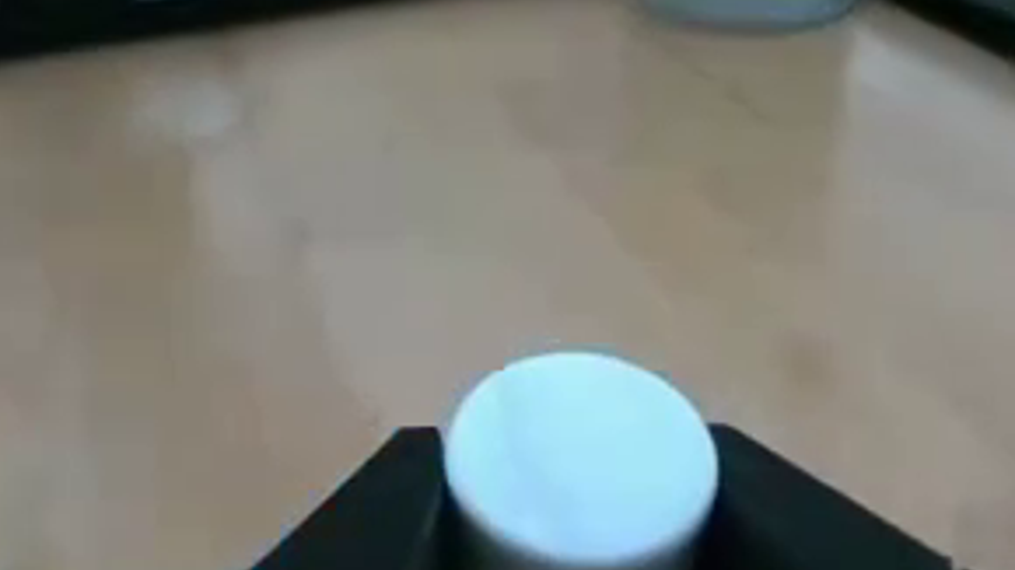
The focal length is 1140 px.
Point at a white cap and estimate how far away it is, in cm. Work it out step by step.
Location: (582, 466)
Edges: (460, 524), (701, 524)
Size in the image = 701 - 460 = 241 px
True size ≈ 1.9 cm
Distance = focal length × true size / size in the image = 1140 × 1.9 / 241 = 9.0 cm
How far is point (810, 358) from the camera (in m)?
0.299
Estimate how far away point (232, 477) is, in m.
0.269
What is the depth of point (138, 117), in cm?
44.4
